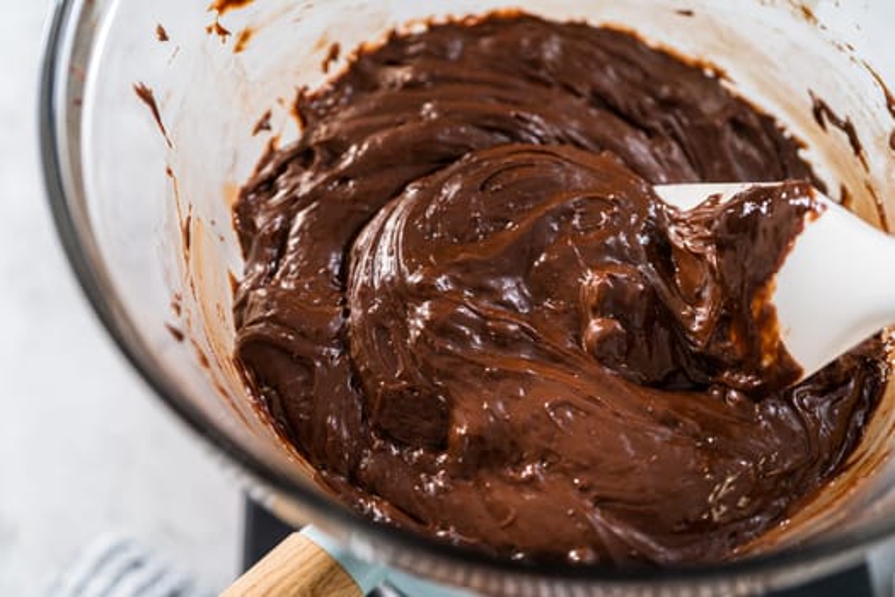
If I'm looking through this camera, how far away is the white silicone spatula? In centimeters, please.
38.8
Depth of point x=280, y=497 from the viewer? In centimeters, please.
32.1
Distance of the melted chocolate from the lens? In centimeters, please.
40.2
